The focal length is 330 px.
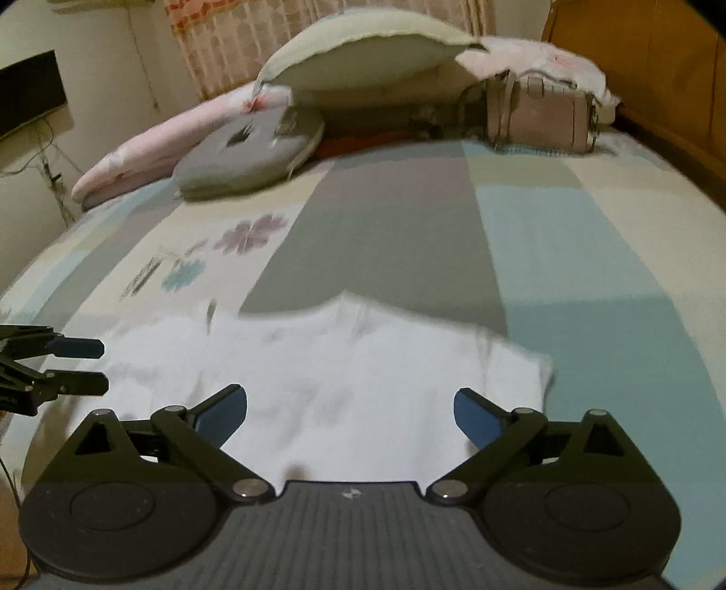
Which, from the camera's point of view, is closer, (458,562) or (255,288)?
(458,562)

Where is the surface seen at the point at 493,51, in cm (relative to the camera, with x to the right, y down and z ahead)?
(32.9, -60.1, 55.3)

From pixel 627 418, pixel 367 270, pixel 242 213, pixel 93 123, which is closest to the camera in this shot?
pixel 627 418

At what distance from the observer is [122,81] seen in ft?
5.22

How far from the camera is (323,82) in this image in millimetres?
561

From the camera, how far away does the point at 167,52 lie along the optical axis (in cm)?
181.7

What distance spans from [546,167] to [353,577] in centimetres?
57.1

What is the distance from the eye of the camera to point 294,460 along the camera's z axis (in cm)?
18.1

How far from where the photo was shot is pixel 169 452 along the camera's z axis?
72 mm

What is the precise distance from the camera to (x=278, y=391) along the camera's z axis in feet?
0.70

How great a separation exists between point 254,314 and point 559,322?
0.873 ft

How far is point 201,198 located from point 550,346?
2.190ft

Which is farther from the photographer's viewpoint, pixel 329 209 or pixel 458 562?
pixel 329 209

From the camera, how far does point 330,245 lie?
0.37 meters

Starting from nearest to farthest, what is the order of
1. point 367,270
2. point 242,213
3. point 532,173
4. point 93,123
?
point 367,270, point 532,173, point 242,213, point 93,123

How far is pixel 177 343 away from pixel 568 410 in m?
0.33

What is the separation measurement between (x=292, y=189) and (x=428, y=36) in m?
0.38

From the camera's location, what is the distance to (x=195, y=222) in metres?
0.55

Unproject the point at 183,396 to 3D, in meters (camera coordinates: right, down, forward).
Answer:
(-0.130, 0.066, 0.233)

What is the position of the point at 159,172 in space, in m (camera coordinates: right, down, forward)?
(-0.631, -0.461, 0.911)

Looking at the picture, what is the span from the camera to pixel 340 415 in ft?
0.64

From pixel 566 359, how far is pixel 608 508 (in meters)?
0.19

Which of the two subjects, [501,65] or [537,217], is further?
[501,65]
